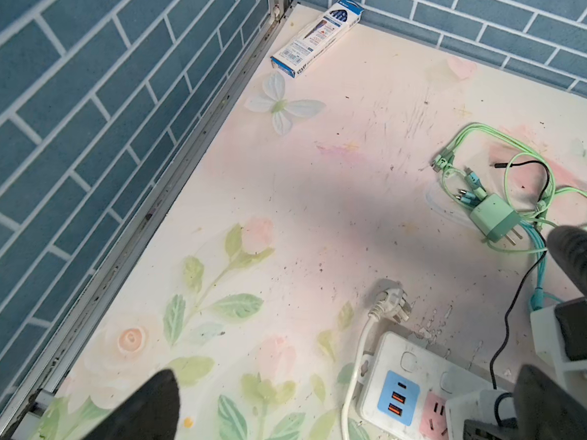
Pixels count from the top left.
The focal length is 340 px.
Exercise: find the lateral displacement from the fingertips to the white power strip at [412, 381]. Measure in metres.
right by 0.071 meters
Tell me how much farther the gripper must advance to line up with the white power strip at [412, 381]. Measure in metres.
about 0.156 meters
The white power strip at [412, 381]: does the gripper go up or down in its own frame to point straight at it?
down
